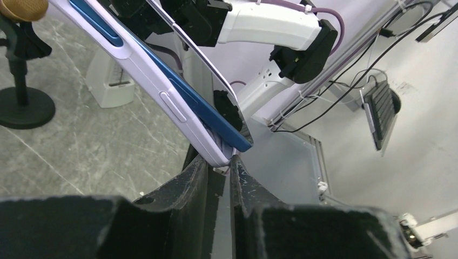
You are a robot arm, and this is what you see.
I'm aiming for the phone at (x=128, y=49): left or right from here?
Left.
